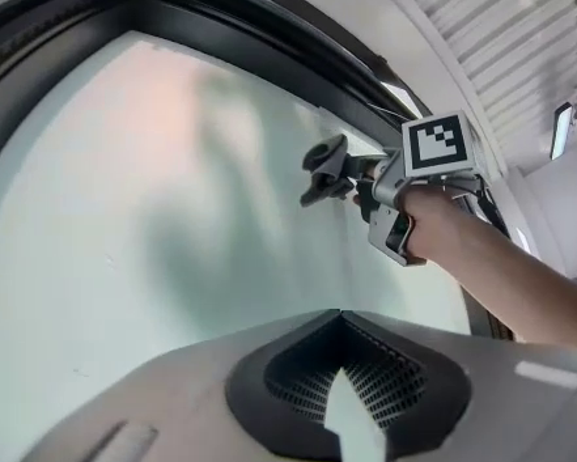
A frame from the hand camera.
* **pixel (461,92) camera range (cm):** 97.7
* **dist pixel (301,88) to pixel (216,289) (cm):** 36.3
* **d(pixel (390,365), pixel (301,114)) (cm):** 37.2
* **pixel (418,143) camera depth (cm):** 15.1
